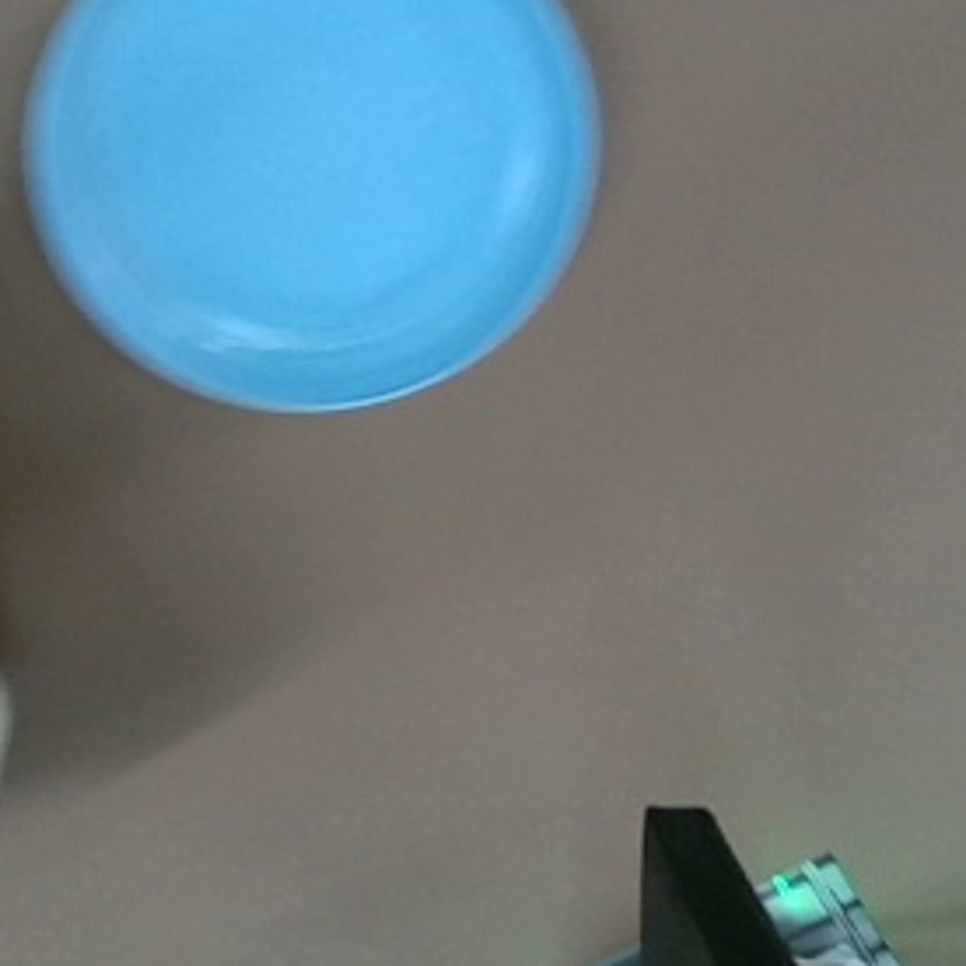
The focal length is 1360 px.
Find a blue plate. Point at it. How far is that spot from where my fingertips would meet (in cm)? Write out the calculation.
Where the fingertips would meet: at (251, 842), depth ≈ 16.4 cm
Blue plate: at (313, 148), depth ≈ 49.8 cm
Ahead = object depth − fingertip depth = 49.8 − 16.4 = 33.4 cm
Right of the fingertips ≈ 0.2 cm
Down from the fingertips ≈ -12.8 cm
Total distance = √(ahead² + right² + down²) = √(33.4² + 0.2² + (-12.8)²) = 35.8 cm
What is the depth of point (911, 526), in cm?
60.0
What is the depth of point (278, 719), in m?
0.62
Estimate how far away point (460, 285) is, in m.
0.52
